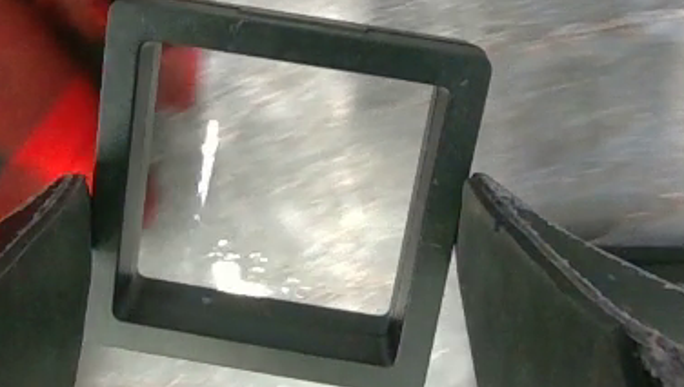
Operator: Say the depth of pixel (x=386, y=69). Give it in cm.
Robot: 13.6 centimeters
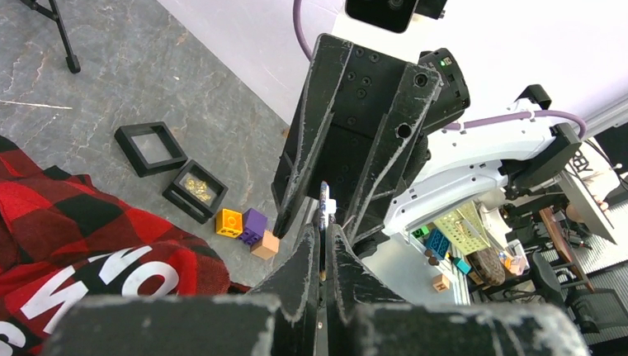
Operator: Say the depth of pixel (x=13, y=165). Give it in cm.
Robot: 37.3 centimeters
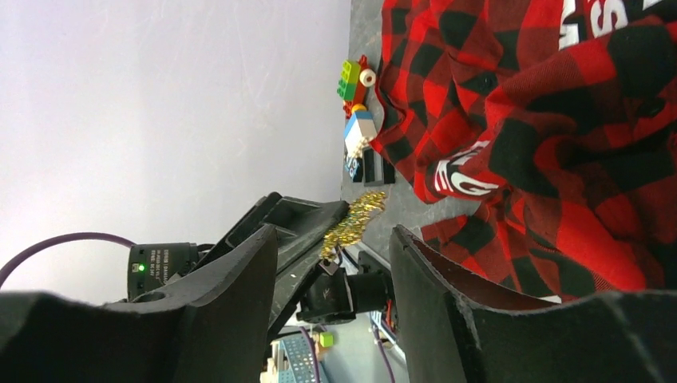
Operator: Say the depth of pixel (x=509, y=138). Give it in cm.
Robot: 17.3 centimeters
